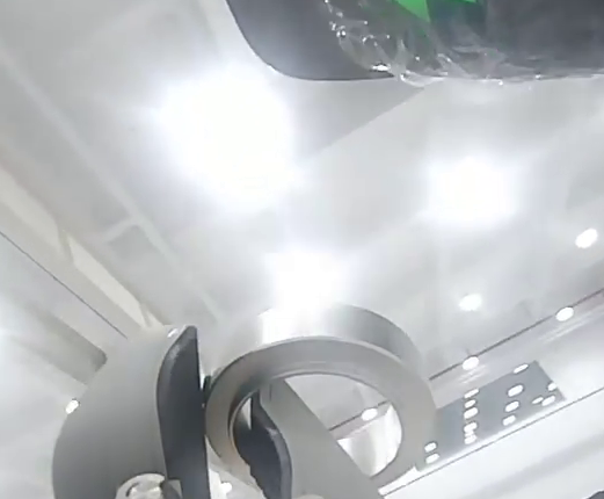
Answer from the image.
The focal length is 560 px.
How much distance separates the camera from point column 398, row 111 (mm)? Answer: Point column 398, row 111 sits about 5459 millimetres away.
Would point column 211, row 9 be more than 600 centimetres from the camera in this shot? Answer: No
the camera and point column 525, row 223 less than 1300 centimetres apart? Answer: Yes
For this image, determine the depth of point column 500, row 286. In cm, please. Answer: Looks like 712 centimetres.
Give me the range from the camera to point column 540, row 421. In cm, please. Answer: About 685 centimetres.
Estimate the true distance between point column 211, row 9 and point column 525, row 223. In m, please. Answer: I get 4.02 metres.
